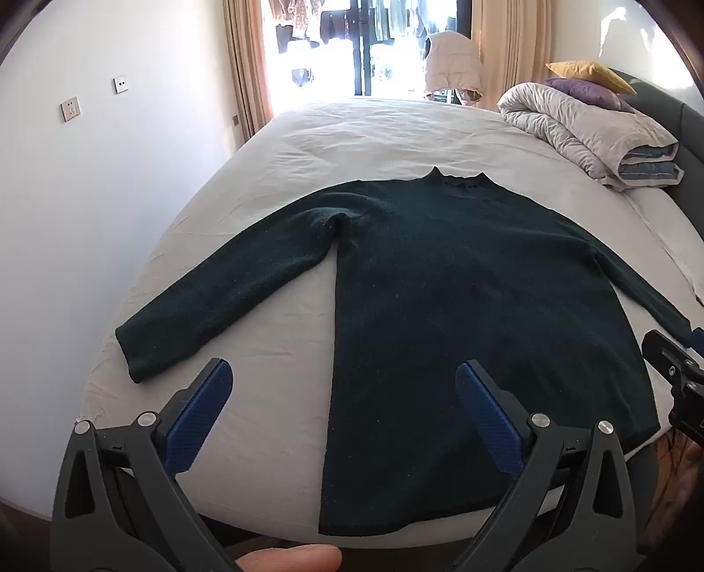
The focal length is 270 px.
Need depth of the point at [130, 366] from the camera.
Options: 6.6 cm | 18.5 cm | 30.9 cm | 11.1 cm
30.9 cm
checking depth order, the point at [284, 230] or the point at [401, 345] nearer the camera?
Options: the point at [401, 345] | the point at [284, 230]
the point at [401, 345]
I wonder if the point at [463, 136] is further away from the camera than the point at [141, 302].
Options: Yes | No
Yes
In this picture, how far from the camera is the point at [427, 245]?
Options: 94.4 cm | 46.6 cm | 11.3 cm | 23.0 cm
46.6 cm
